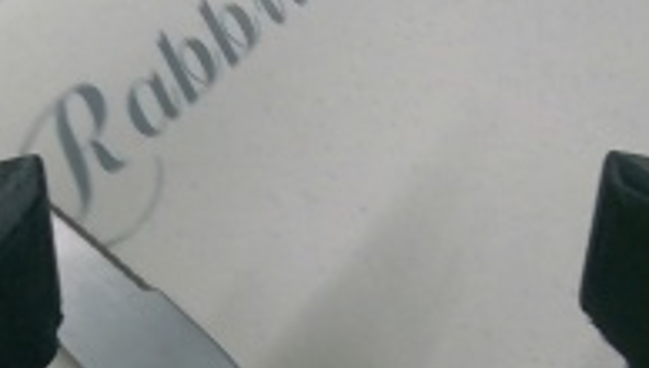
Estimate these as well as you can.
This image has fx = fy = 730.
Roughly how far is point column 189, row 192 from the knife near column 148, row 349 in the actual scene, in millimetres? As the crow flies, point column 189, row 192 to the knife near column 148, row 349 is 34 millimeters.
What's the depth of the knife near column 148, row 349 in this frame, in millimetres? Relative to the camera, the knife near column 148, row 349 sits at a depth of 135 millimeters.
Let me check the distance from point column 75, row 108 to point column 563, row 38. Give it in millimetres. Measured point to point, point column 75, row 108 and point column 563, row 38 are 118 millimeters apart.
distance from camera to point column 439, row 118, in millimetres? The distance from the camera to point column 439, row 118 is 169 millimeters.
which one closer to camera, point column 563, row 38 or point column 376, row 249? Depth-wise, of point column 563, row 38 and point column 376, row 249, the nearer is point column 376, row 249.
